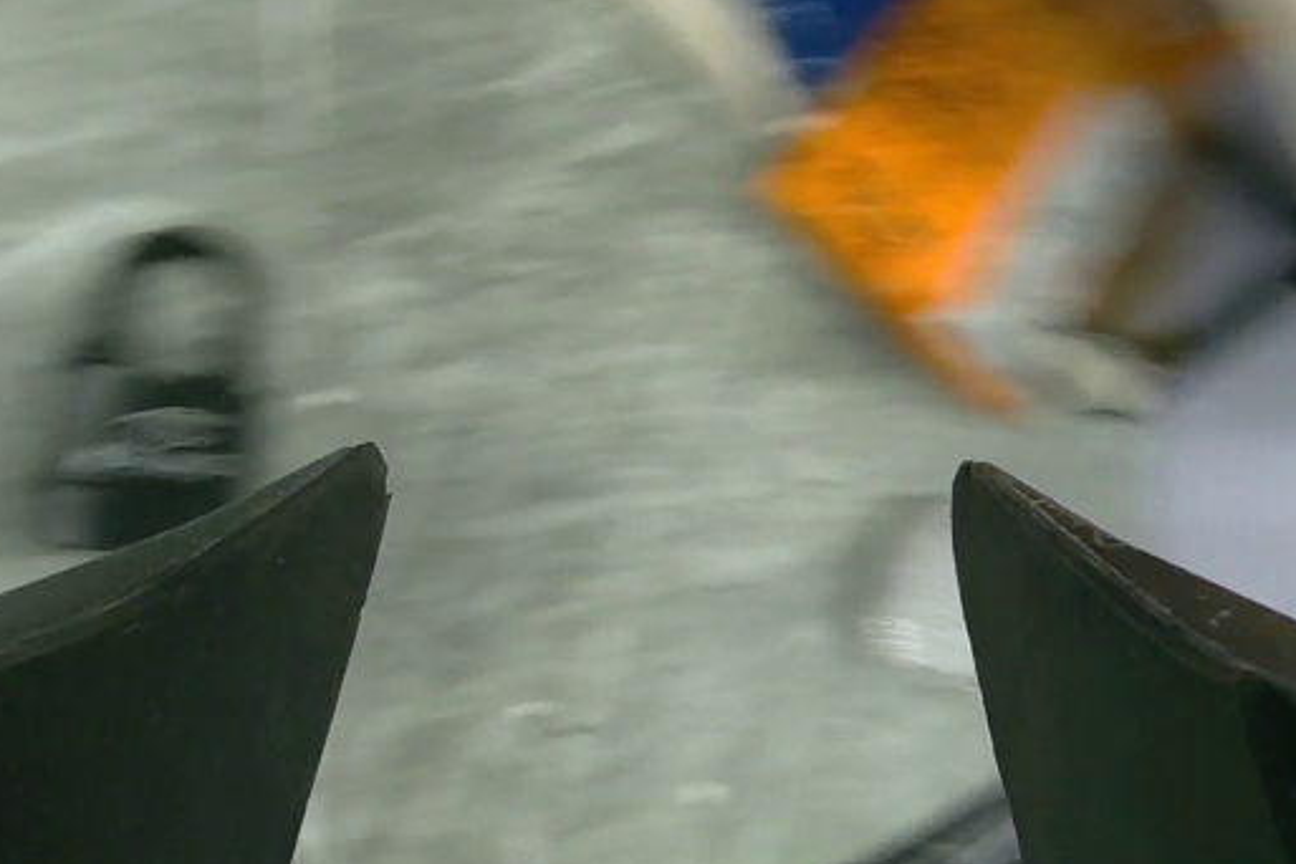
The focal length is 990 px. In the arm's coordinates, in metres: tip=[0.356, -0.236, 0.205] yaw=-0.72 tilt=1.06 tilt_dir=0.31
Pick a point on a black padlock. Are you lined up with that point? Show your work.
Black padlock: pixel (150, 448)
Spot straight below the gripper: (254, 397)
Error right in the picture ~ -0.029 m
Error up in the picture ~ -0.014 m
Picture right, in the arm's axes = (cos(yaw), sin(yaw)) = (cos(-0.72), sin(-0.72)) = (0.752, -0.659)
Picture up, in the arm's axes = (-sin(yaw), cos(yaw)) = (0.659, 0.752)
Move = error right * picture right + error up * picture up = -0.029 * (0.752, -0.659) + (-0.014) * (0.659, 0.752) = (-0.031, 0.009) m
Goal = tip + move = (0.356, -0.236) + (-0.031, 0.009) = (0.325, -0.227) m
Length of the move = sqrt((-0.031)**2 + 0.009**2) = 0.032 m
Lined up (within 0.02 m)? 0.032 >= 0.02, so no
